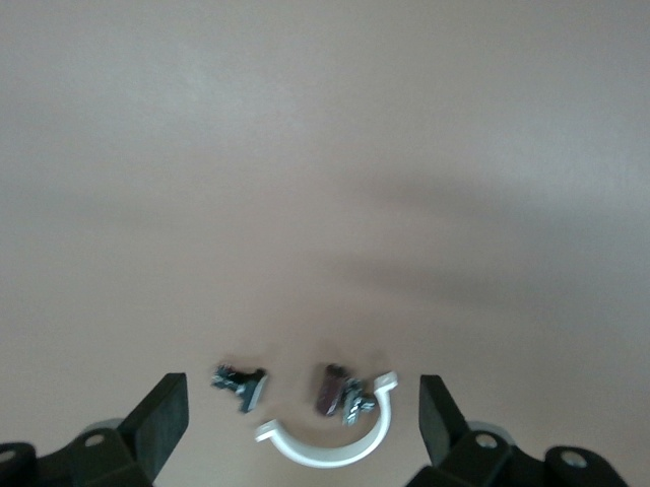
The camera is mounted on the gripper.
<question>Which is the more distant of the point at (x=371, y=376) and the point at (x=257, y=76)?</question>
<answer>The point at (x=371, y=376)</answer>
